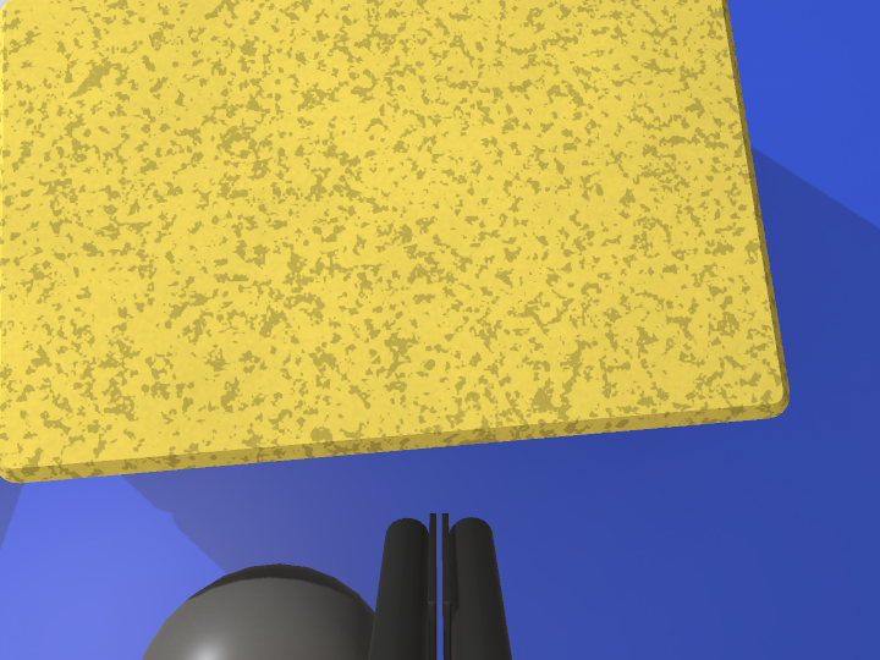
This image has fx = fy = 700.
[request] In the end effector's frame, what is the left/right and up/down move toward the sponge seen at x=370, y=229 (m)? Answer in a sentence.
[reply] The lateral and vertical move bringing the gripper in line with the sponge seen at x=370, y=229 is 0.010 m left and 0.047 m up.
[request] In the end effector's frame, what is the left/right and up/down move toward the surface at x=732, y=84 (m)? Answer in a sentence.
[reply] The lateral and vertical move bringing the gripper in line with the surface at x=732, y=84 is 0.044 m right and 0.067 m up.
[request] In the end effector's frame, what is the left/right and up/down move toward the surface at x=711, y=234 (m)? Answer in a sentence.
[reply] The lateral and vertical move bringing the gripper in line with the surface at x=711, y=234 is 0.039 m right and 0.046 m up.
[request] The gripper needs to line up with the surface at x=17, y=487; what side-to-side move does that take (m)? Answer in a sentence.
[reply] The left-right offset of the surface at x=17, y=487 with respect to the end effector is 0.077 m left.
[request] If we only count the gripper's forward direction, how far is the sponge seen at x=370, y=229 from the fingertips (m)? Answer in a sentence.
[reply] The approach depth from the fingertips to the sponge seen at x=370, y=229 is about 0.008 m.
